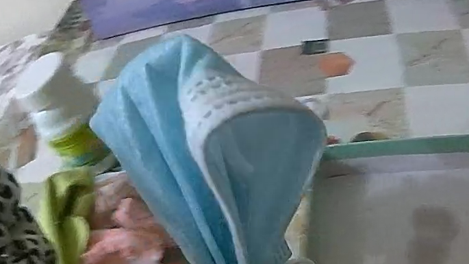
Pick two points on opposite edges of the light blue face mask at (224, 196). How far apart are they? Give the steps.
Physical size ≈ 4.4 cm
Endpoints: (165, 231), (326, 138)
Size in the image = sqrt((326 - 165)^2 + (231 - 138)^2) = 186 px
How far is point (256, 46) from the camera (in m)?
0.386
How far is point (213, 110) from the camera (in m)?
0.079
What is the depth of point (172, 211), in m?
0.098
